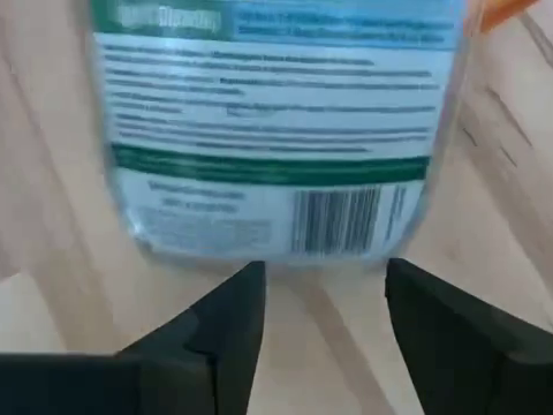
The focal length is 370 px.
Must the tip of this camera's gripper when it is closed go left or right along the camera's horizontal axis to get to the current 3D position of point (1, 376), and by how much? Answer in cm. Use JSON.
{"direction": "left", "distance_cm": 4.1}

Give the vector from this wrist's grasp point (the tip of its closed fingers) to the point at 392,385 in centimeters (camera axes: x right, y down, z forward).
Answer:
(3.1, 5.1, 3.6)

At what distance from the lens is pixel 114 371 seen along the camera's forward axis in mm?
35

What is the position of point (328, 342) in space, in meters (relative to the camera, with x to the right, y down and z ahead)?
(0.021, 0.054, 0.147)

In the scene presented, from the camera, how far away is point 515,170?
0.530ft

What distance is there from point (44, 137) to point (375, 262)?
0.486ft

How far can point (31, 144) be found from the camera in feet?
0.523

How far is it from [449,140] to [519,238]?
5.2 centimetres

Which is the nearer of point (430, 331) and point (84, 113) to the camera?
point (430, 331)

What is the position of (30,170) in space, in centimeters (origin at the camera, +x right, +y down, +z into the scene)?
(-10.2, -1.6, 15.7)

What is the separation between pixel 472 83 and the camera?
16.9 centimetres

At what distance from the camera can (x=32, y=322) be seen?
0.146m

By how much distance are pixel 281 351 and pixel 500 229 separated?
10.6cm

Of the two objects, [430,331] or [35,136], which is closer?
[430,331]

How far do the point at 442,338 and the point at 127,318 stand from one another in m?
0.119

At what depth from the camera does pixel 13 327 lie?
146 mm

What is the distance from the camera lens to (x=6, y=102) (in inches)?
6.41

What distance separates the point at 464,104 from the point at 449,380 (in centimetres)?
13.5

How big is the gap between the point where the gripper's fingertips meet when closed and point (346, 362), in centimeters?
5.8

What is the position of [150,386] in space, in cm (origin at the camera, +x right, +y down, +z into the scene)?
(-1.3, 1.8, 3.8)

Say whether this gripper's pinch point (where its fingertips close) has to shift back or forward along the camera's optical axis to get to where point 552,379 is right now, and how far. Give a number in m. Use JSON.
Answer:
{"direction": "back", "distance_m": 0.062}

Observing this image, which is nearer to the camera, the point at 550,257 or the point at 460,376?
the point at 460,376

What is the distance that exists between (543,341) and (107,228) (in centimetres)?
14.7

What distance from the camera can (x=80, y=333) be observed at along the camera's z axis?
14.6 cm

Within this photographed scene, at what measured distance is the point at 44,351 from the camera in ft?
0.475
